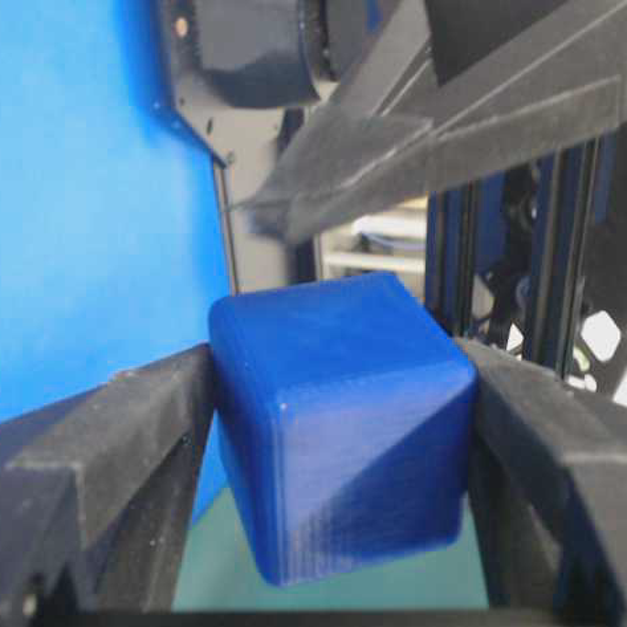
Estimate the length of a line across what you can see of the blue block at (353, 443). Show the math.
Real size: about 5.4 cm
Endpoints: (326, 281), (374, 562)
Apparent size = sqrt((374 - 326)^2 + (562 - 281)^2) = 285 px
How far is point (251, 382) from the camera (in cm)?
14.1
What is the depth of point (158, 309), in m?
0.574
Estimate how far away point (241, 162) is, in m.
0.646
